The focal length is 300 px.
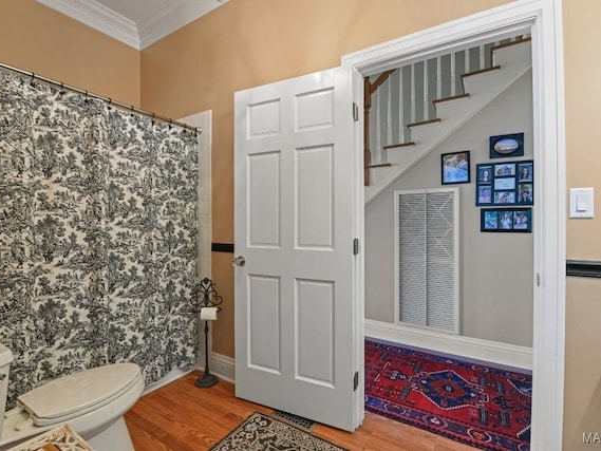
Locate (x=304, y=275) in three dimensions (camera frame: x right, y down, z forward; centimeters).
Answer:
(3, 30, 181)

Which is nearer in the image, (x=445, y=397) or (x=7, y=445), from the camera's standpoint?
(x=7, y=445)

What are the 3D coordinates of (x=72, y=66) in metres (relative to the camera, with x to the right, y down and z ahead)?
(-1.85, -1.30, 2.56)

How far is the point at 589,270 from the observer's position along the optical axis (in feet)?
3.94

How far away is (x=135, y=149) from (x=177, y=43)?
1238mm

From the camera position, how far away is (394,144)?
3.04m

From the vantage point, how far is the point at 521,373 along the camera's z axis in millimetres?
2269

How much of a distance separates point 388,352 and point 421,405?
803 millimetres

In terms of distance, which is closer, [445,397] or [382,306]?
[445,397]

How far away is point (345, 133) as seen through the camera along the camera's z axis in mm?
1669

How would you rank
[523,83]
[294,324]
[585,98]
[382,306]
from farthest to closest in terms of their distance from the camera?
1. [382,306]
2. [523,83]
3. [294,324]
4. [585,98]

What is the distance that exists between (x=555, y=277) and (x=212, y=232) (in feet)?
6.91

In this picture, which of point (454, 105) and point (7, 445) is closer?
point (7, 445)

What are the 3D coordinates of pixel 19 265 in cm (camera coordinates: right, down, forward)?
(-134, 19, 151)

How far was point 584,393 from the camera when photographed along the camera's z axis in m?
1.22

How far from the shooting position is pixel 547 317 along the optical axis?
125 cm

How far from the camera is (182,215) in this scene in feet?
7.57

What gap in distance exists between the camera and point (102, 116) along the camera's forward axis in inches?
71.3

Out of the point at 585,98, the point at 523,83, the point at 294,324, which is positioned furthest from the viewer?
the point at 523,83

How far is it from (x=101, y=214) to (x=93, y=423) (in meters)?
1.07

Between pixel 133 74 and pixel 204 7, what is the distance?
1.02 meters

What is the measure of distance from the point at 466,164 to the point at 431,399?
186 cm

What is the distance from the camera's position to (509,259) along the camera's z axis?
2.40 metres
